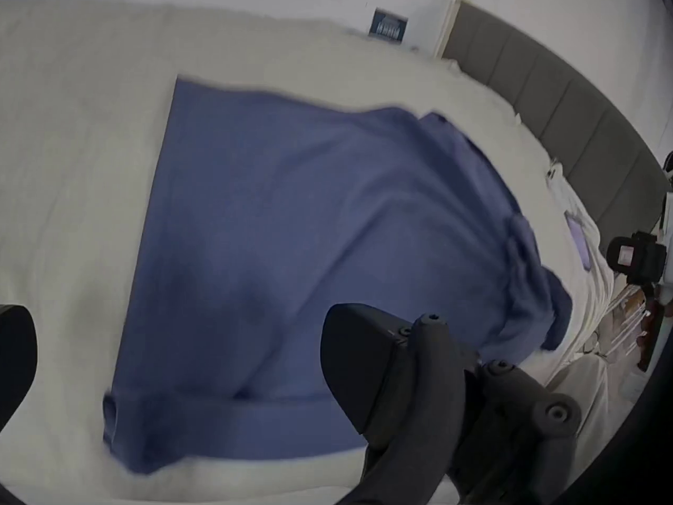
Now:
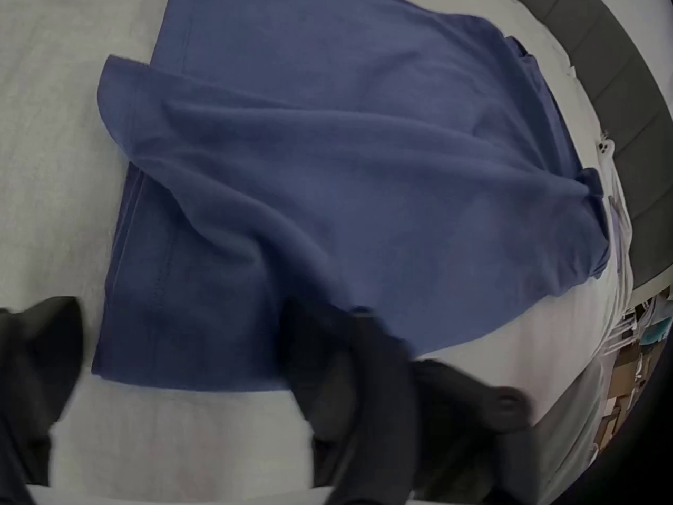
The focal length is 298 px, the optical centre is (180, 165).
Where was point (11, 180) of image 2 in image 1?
[82, 218]
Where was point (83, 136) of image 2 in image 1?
[122, 198]
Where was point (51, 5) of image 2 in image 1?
[95, 121]
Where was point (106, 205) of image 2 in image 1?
[136, 231]
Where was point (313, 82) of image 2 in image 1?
[251, 171]
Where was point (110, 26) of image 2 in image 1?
[133, 139]
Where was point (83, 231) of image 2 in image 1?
[124, 243]
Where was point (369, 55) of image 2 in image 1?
[293, 151]
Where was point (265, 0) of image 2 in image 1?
[227, 121]
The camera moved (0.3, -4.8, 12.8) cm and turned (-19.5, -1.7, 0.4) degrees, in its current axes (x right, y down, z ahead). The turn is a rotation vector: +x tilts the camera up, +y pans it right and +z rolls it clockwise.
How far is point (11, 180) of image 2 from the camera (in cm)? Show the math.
In image 1: (82, 218)
Lens distortion: too large to triangulate
Estimated depth ≈ 13.3 cm
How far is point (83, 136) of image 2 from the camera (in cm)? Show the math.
In image 1: (122, 198)
Lens distortion: small
Corrected for the turn = (122, 198) rotated by (19.5, 1.7, -0.4) degrees = (130, 96)
Parallax in x = 130 - 83 = 47 px
Pixels from centre = 130 - 180 = -50 px
Depth = (focal length * move right - pixels from centre * move ahead) / parallax = (298 * 0.3 - (-50) * 12.8) / 47 = (89.4 - (-640)) / 47 = 729.4 / 47 = 15.5 cm
